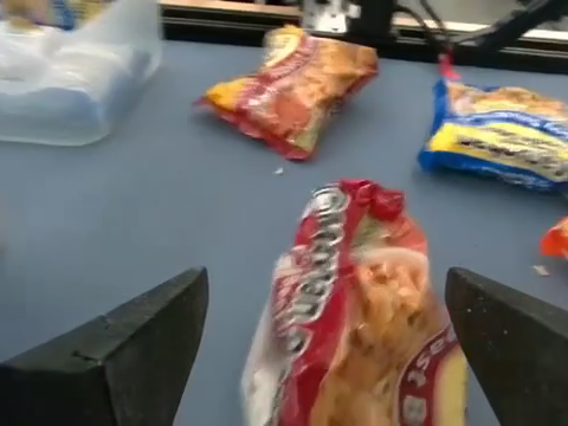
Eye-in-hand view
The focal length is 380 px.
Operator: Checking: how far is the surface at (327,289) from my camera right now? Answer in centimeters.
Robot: 10.5 centimeters
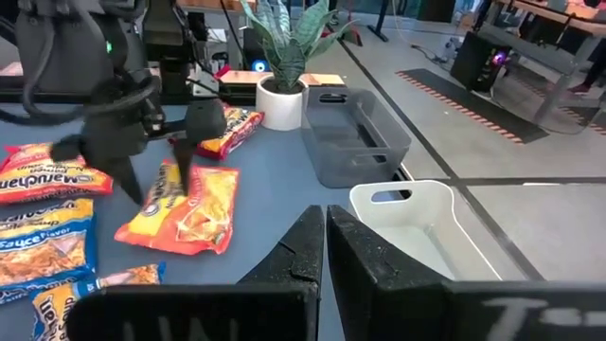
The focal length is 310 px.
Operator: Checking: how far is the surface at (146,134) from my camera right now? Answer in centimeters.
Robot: 30.3 centimeters
